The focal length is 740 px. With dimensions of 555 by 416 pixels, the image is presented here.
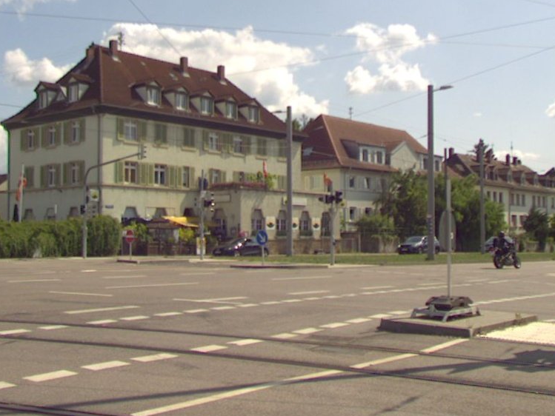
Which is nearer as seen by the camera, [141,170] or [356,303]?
[356,303]

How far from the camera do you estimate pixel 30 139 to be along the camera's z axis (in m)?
57.8

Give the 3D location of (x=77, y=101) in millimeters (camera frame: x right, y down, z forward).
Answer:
(-14813, -7700, 53979)

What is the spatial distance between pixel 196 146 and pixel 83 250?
15990 mm

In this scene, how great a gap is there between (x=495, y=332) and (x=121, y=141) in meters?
45.0

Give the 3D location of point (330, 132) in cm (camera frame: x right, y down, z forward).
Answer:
(546, -769, 7763)

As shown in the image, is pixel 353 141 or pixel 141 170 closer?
pixel 141 170

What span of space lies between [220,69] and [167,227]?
22620 mm

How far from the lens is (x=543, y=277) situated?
26.9 m

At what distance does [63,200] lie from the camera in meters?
54.1

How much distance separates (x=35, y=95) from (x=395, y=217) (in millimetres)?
35888

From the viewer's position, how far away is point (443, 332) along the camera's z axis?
32.9 feet

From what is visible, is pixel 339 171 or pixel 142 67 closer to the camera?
pixel 142 67

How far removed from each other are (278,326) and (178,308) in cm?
297

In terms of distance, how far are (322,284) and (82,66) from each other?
4345 centimetres

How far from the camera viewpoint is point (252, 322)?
1155cm

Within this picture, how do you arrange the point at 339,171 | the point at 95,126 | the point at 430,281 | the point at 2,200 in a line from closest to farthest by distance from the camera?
the point at 430,281 < the point at 95,126 < the point at 2,200 < the point at 339,171

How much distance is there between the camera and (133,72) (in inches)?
2340

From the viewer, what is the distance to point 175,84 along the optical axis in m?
62.1

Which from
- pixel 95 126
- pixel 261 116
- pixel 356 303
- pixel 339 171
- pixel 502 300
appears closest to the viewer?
pixel 356 303

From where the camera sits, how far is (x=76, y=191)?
53.0 metres

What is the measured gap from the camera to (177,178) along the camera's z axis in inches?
2220

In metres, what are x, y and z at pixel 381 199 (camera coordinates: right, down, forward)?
(10.36, -0.88, 74.94)
